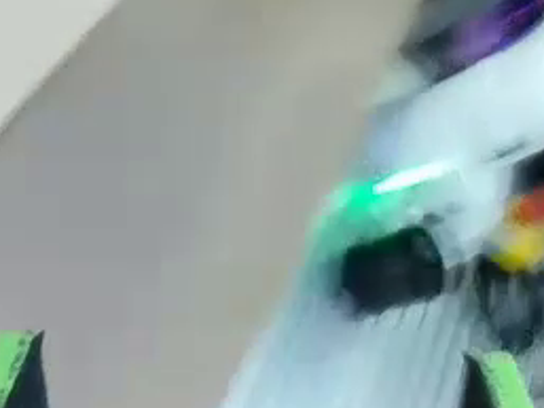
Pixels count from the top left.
foreground pick, the point at (x=284, y=404) vs the point at (x=487, y=256): The point at (x=284, y=404).
the point at (x=189, y=130) camera depth: 56.9 centimeters.
estimated depth of the point at (x=180, y=66): 58.5 centimeters.
